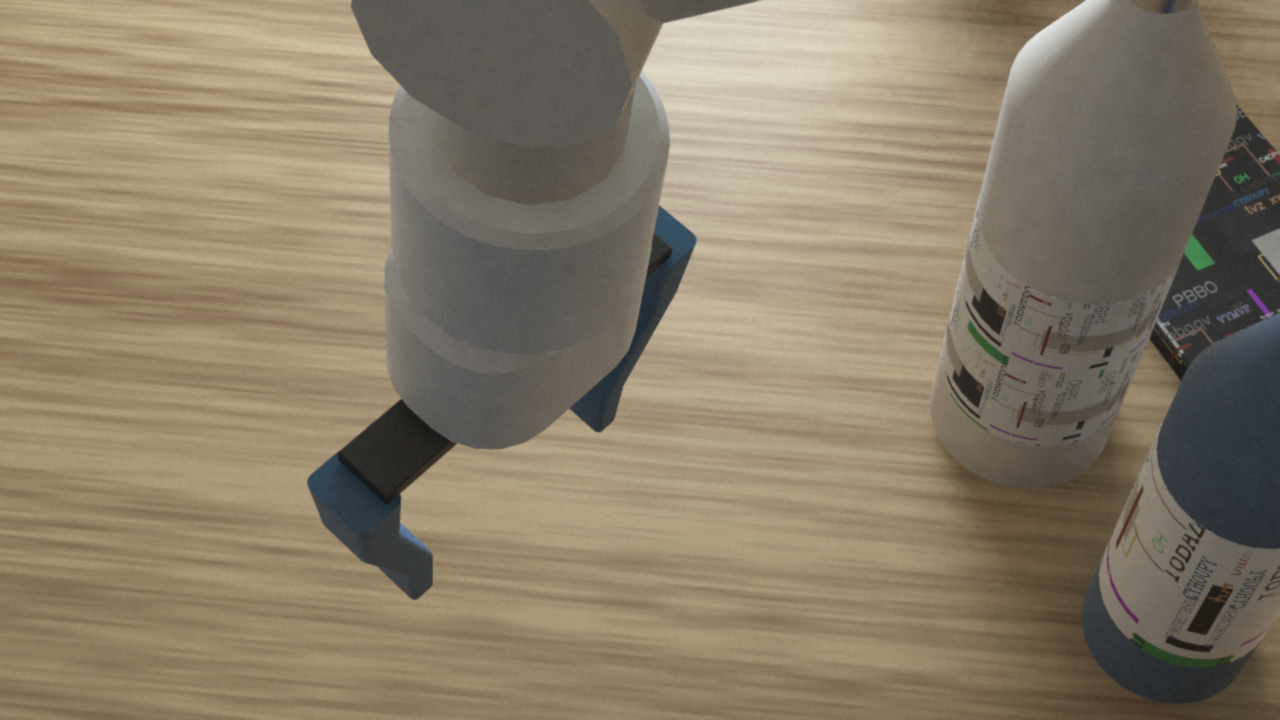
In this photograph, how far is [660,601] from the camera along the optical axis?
2.888ft

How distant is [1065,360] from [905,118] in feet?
0.85

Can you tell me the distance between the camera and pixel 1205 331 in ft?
3.10

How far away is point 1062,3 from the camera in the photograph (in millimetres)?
1084

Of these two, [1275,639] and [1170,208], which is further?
[1275,639]

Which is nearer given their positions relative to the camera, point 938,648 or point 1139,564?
point 1139,564

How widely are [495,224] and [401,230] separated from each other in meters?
0.04

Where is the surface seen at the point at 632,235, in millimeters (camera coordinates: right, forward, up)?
(-2, 482, 31)

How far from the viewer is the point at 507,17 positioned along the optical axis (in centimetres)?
39.2

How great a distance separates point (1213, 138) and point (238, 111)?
541 mm

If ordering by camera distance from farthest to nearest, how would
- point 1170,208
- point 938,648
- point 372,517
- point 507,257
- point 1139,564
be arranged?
1. point 938,648
2. point 1139,564
3. point 1170,208
4. point 372,517
5. point 507,257

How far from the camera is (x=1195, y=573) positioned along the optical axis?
2.488 ft

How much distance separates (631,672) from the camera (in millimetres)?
861

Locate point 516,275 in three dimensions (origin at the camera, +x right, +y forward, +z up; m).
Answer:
(-0.031, 0.475, 0.021)

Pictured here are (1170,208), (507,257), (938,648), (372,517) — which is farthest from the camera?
(938,648)

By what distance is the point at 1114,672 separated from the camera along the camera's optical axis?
855 mm

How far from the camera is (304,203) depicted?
39.56 inches

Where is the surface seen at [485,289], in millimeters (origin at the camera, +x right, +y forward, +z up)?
(-39, 483, 18)

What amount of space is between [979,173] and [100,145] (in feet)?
1.54

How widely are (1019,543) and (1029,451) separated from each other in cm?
4.6

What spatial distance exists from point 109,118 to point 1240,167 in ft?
1.98

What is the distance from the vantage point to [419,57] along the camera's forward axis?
41.2 centimetres

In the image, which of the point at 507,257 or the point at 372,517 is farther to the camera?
the point at 372,517
